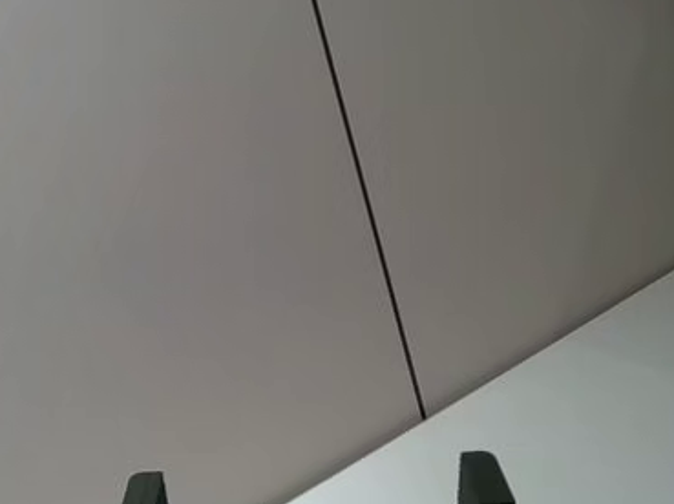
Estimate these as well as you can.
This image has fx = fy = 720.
| point [203, 252] depth value | 50.0 centimeters |
| closest to lens, point [174, 225] or point [534, 84] | point [174, 225] |
| camera depth of point [406, 399] | 61.2 centimeters |
| point [388, 331] depth (from camera) | 59.2 centimeters |
| point [388, 331] to point [203, 252] straight line | 17.5 centimeters |
| camera depth of point [161, 231] | 48.2 centimeters |
| camera-to-point [13, 282] distance | 43.8 centimeters |
